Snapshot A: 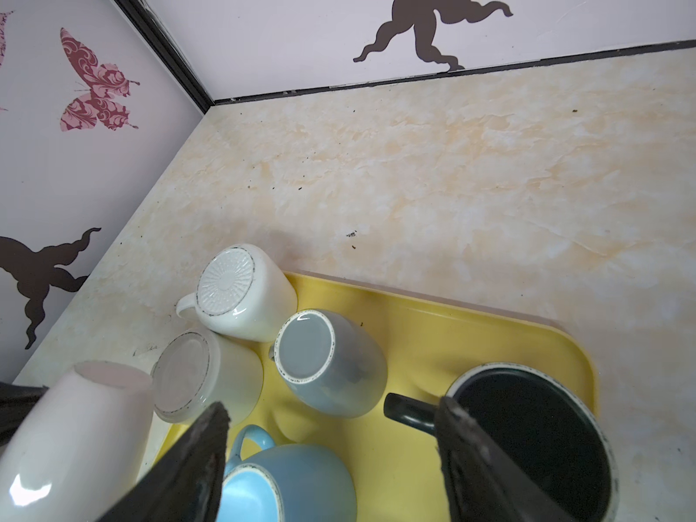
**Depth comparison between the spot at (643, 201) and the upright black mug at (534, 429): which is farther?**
The spot at (643, 201)

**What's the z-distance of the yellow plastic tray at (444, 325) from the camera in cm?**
~29.6 centimeters

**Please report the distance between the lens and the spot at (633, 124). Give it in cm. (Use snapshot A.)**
~32.8 centimeters

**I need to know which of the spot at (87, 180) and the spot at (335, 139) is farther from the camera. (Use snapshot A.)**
The spot at (87, 180)

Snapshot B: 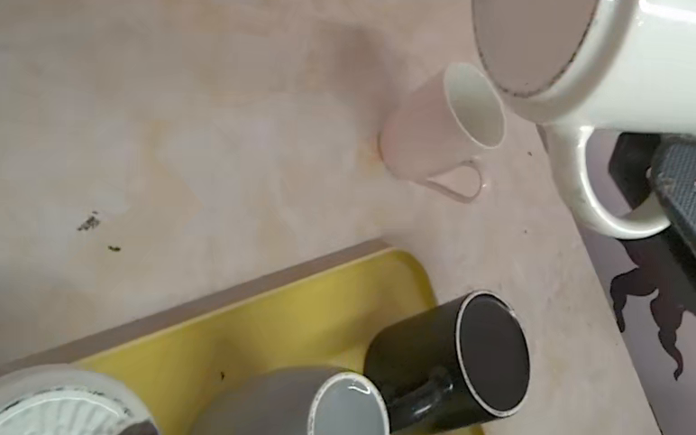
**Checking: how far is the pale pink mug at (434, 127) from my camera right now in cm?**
~50.4 centimeters

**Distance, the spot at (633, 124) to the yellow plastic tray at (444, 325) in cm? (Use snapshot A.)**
~29.0 centimeters

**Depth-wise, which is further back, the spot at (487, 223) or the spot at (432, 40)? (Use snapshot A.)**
The spot at (432, 40)

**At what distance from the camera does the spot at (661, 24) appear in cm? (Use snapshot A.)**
~37.4 centimeters

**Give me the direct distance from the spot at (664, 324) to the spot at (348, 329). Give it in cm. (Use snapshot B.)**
~51.1 centimeters

